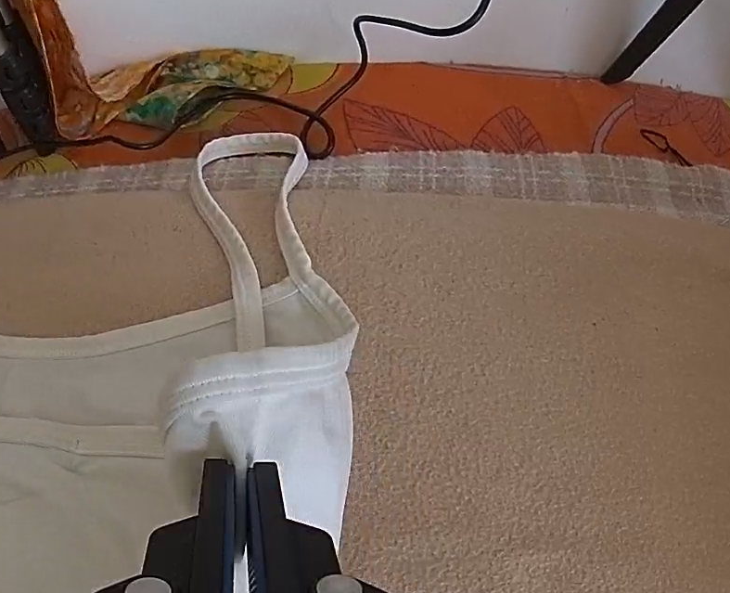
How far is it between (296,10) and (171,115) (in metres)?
0.093

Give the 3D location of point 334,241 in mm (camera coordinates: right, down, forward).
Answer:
(-12, -23, 238)

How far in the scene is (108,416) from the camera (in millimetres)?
196

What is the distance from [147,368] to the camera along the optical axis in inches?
8.16

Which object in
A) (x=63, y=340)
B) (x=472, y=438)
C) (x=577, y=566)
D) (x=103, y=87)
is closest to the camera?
(x=577, y=566)

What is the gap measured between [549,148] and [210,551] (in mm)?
258

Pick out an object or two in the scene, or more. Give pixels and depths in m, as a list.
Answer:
- beige blanket [550,397]: 0.197 m

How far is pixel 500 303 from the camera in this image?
0.218 m

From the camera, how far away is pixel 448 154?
267 mm

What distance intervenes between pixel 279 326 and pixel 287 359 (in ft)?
0.266

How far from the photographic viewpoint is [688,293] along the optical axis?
218 millimetres

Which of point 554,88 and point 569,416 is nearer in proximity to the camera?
point 569,416

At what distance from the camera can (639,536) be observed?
0.168 m

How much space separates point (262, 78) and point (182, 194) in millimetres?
95

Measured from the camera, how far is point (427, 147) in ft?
0.913

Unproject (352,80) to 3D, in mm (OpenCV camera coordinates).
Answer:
(-2, -122, 308)

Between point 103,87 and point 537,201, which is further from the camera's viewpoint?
point 103,87

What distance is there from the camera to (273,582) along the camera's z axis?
79 mm
